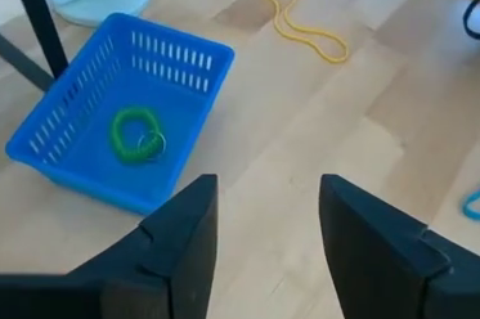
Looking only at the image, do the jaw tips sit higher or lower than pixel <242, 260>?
Higher.
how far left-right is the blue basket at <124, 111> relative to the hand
0.099 metres to the left.
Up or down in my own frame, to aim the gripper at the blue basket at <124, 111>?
Down.
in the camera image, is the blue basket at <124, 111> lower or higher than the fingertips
Higher.
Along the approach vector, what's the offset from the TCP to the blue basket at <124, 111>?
0.237 metres.
